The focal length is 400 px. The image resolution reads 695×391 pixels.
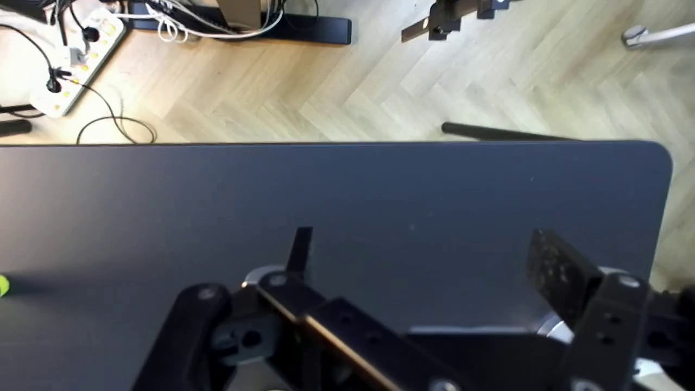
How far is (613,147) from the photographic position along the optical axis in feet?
2.009

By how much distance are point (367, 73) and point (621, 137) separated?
1007mm

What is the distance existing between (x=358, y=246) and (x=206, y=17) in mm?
885

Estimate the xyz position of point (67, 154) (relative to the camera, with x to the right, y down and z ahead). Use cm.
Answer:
(-32.2, -5.0, 45.4)

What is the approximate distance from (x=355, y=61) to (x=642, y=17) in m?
1.032

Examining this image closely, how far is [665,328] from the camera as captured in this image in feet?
0.364

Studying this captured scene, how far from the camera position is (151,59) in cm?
113.5

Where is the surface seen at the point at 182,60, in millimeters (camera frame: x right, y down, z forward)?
(-482, -399, 1152)

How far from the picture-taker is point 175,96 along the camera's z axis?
1172 millimetres

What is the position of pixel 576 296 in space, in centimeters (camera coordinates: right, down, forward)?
(7.3, 3.2, 12.8)

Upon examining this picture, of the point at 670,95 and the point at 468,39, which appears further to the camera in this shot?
the point at 670,95

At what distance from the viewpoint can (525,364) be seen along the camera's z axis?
0.283 feet

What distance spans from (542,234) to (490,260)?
18.97 inches

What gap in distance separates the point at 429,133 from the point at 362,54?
0.342 metres

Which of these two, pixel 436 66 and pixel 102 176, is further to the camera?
pixel 436 66

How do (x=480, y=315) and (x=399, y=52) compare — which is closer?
(x=480, y=315)

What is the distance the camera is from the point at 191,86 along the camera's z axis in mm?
1174

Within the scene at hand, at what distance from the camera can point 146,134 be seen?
1182 millimetres

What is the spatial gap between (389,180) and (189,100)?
2.857 ft

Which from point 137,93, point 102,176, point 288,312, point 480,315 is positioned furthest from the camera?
point 137,93

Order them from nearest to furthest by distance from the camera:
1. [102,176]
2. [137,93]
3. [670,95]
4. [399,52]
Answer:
1. [102,176]
2. [137,93]
3. [399,52]
4. [670,95]

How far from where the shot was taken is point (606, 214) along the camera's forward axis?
2.078ft

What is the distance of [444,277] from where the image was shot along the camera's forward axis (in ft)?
1.955
